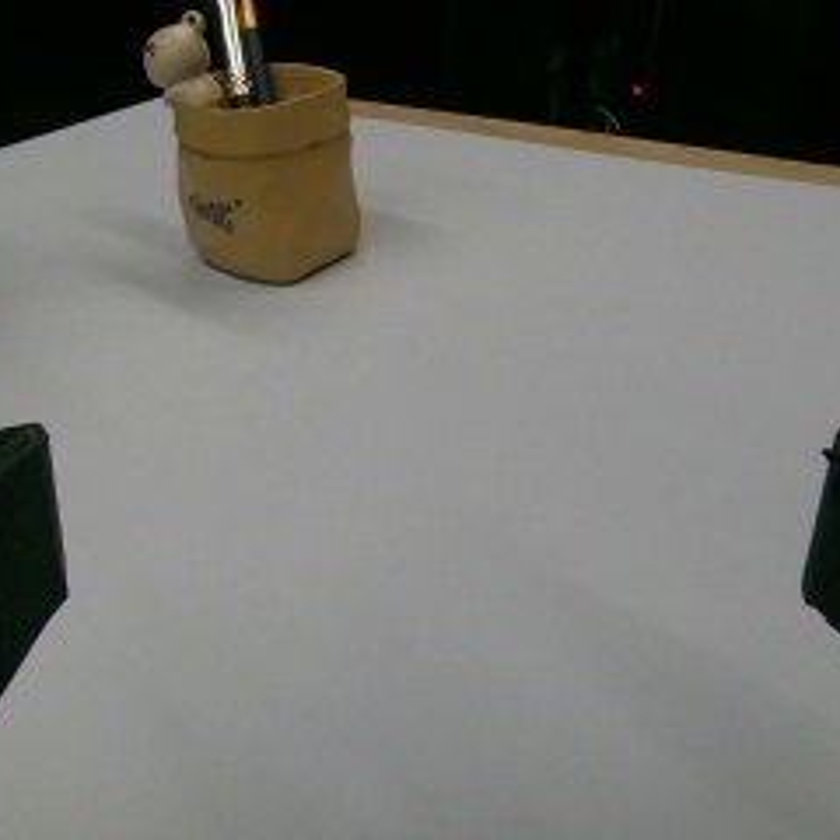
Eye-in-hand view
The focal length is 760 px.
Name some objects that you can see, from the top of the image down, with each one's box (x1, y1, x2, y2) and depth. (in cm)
pen: [214, 0, 256, 108], 32.7 cm
small bear figurine: [144, 10, 224, 105], 30.8 cm
brown pen holder: [175, 63, 360, 284], 31.4 cm

